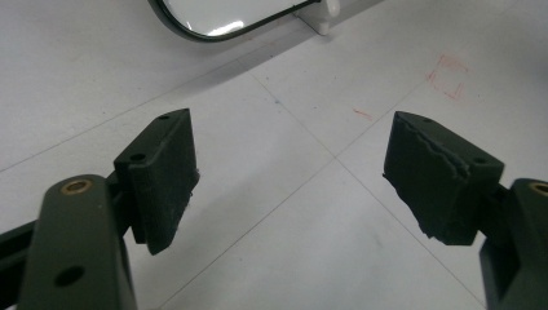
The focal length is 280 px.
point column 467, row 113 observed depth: 20.4 cm
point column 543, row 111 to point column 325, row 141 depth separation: 5.5 cm
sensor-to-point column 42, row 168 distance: 12.8 cm
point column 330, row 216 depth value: 14.4 cm
